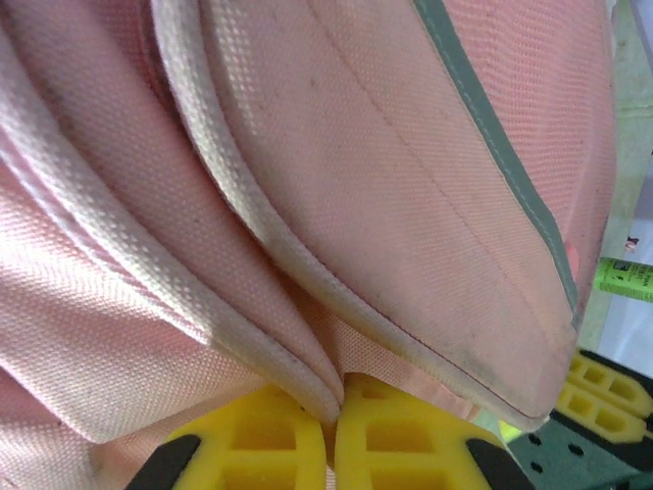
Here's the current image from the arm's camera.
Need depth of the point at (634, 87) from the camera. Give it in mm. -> 548 millimetres.
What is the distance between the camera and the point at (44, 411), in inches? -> 2.7 inches.
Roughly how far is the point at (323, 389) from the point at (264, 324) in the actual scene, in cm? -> 1.9 centimetres.
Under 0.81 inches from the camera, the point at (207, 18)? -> Nope.
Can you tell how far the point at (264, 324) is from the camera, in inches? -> 2.4 inches.
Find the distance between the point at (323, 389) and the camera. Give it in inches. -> 2.8 inches.
